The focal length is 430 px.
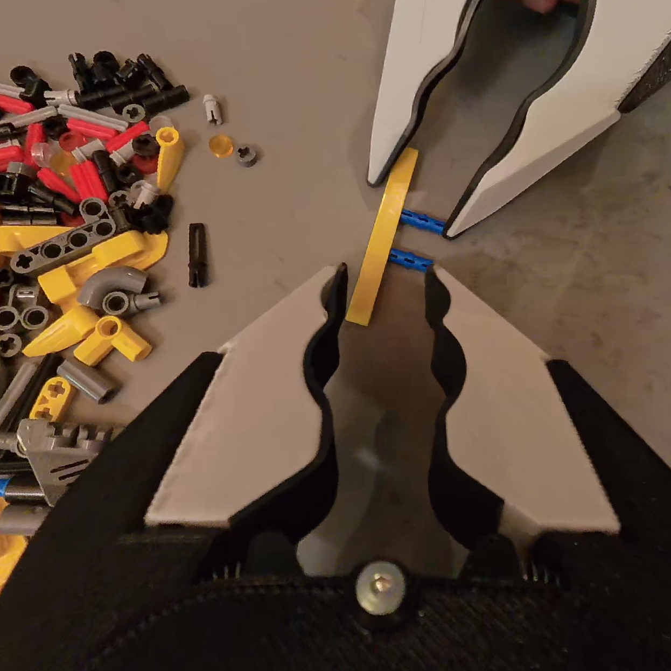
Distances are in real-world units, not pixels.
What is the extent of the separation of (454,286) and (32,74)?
0.541ft

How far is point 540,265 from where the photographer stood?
15.8 cm

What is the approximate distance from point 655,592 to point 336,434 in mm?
101

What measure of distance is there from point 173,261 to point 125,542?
0.107 metres

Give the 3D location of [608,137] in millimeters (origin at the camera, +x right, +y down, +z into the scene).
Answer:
(119, -86, 169)

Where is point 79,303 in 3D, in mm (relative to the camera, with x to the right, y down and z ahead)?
(-76, -11, 143)

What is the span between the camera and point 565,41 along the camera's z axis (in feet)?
0.582

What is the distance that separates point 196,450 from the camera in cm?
7.8

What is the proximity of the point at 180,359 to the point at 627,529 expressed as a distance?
130mm

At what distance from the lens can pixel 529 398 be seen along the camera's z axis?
0.081m

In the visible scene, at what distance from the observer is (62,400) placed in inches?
5.60

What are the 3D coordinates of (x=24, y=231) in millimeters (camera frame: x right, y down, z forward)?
(-96, -34, 149)

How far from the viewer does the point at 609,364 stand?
15.1 centimetres

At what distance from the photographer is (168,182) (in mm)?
159

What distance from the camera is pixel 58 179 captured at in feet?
0.510

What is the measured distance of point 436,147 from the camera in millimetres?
166
